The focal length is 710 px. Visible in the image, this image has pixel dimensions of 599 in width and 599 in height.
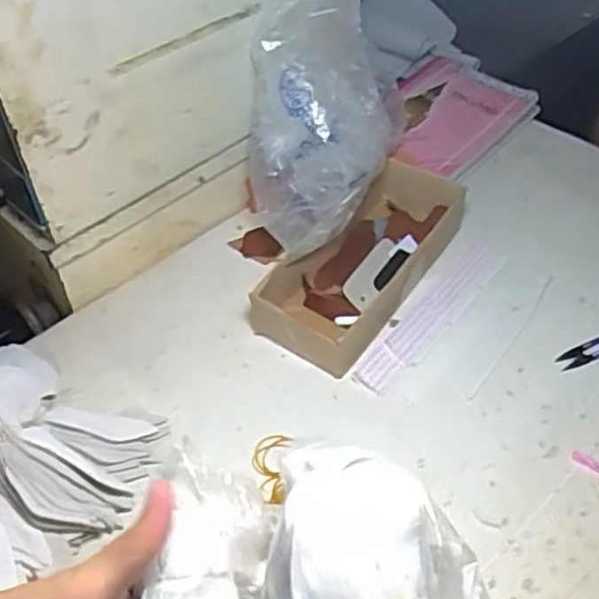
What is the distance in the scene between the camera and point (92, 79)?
0.659 meters

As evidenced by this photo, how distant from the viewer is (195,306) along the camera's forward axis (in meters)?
0.802

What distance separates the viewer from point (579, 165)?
959 millimetres

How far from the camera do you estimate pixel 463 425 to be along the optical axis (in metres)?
0.679

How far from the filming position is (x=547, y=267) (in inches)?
32.44

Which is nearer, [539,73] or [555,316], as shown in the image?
[555,316]

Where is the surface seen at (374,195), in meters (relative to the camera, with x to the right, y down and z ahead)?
(0.094, -0.129, 0.885)

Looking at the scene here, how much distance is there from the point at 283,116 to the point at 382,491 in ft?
1.809

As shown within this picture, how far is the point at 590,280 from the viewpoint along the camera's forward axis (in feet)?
2.661

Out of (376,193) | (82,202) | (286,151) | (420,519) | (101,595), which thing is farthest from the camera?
(376,193)

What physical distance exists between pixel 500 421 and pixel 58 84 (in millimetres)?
516

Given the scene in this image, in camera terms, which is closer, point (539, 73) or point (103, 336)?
point (103, 336)

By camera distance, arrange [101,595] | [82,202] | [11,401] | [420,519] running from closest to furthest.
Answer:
[420,519]
[101,595]
[11,401]
[82,202]

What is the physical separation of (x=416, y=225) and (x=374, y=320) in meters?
0.168

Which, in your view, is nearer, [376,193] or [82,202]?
[82,202]

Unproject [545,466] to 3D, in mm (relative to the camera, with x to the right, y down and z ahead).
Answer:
(226, 153, 650)

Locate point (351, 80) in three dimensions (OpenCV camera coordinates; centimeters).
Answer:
(5.8, -24.5, 79.6)

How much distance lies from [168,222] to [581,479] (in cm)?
51.8

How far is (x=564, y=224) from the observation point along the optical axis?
2.878 ft

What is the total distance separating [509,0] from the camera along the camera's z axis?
1442mm

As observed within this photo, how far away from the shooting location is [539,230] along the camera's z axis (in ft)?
2.847

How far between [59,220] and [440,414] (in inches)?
16.70

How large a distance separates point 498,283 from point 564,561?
12.55 inches
